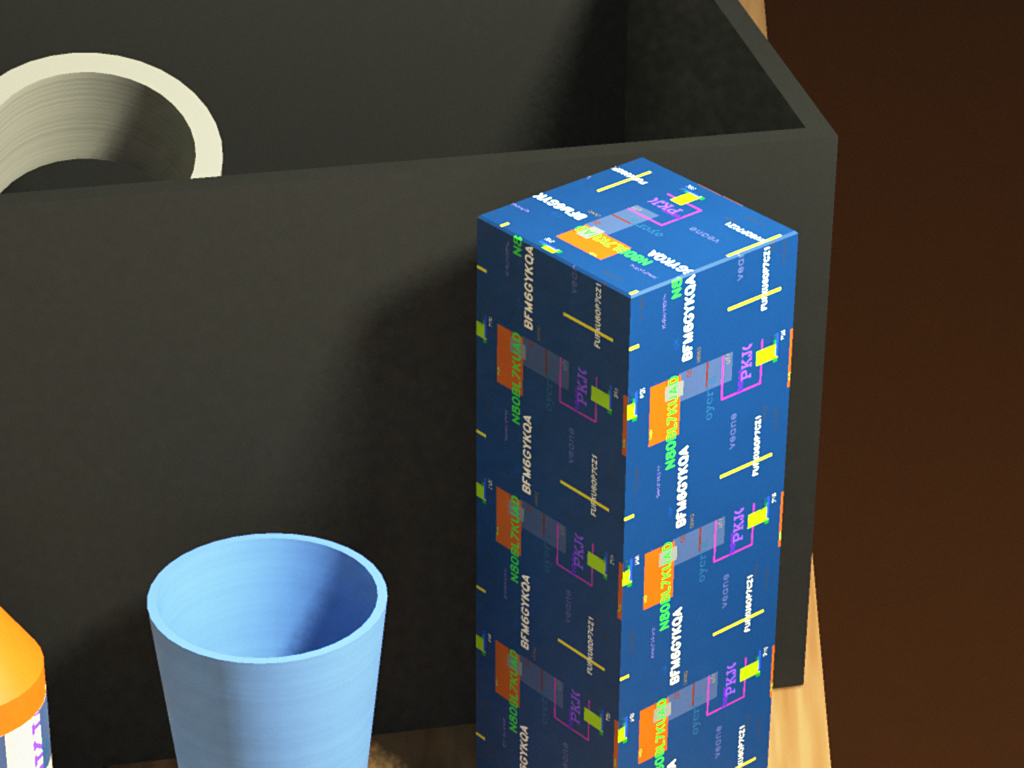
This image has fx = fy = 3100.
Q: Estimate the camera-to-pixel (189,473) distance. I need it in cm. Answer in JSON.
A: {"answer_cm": 104.0}
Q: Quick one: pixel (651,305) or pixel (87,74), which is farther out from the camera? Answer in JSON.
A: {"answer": "pixel (87,74)"}
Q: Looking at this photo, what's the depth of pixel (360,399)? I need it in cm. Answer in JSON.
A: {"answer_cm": 104.0}
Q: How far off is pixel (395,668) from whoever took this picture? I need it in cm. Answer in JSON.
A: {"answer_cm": 109.5}
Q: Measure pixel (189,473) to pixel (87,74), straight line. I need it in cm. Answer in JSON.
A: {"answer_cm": 17.9}
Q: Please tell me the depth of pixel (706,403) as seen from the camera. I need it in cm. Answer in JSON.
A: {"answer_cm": 96.6}
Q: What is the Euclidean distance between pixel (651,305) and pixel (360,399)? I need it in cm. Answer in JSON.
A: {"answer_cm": 14.6}
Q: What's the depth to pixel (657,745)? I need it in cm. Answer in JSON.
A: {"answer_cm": 101.6}
